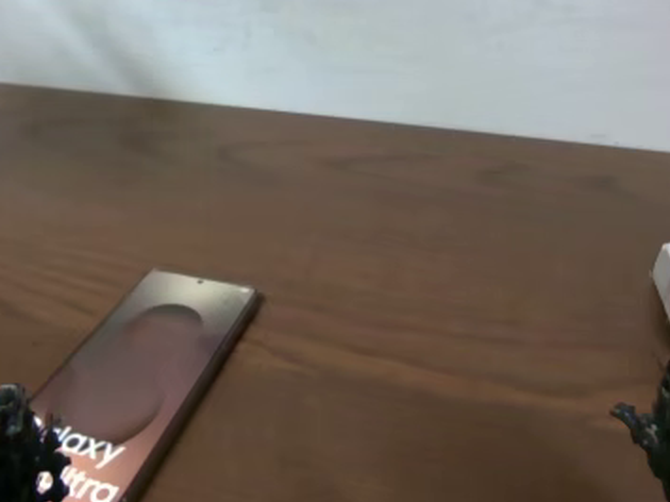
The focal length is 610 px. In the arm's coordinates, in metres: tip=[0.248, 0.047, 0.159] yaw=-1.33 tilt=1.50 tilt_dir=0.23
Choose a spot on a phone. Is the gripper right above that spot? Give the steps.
Phone: pixel (117, 399)
Where the gripper would land: below the picture
Error right in the picture ~ -0.101 m
Error up in the picture ~ 0.154 m
Picture right, in the arm's axes = (cos(yaw), sin(yaw)) = (cos(-1.33), sin(-1.33)) = (0.238, -0.971)
Picture up, in the arm's axes = (-sin(yaw), cos(yaw)) = (0.971, 0.238)
Move = error right * picture right + error up * picture up = -0.101 * (0.238, -0.971) + 0.154 * (0.971, 0.238) = (0.125, 0.135) m
Target = tip + move = (0.248, 0.047) + (0.125, 0.135) = (0.373, 0.182) m
Length of the move = sqrt(0.125**2 + 0.135**2) = 0.184 m
Lined up (within 0.02 m)? 0.184 >= 0.02, so no
